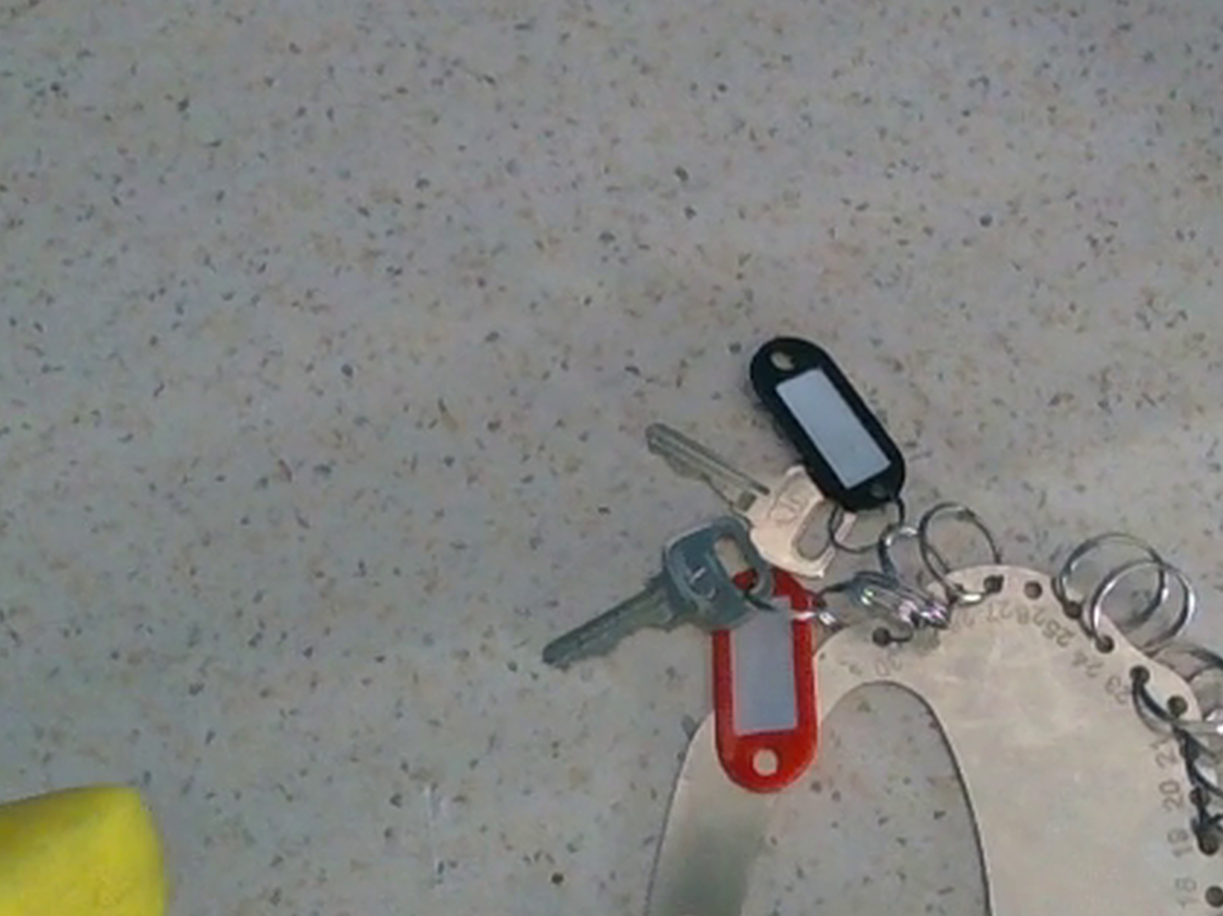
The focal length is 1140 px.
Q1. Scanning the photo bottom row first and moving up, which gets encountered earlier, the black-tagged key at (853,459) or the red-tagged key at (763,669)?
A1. The red-tagged key

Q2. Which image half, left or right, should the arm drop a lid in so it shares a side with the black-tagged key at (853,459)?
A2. Right

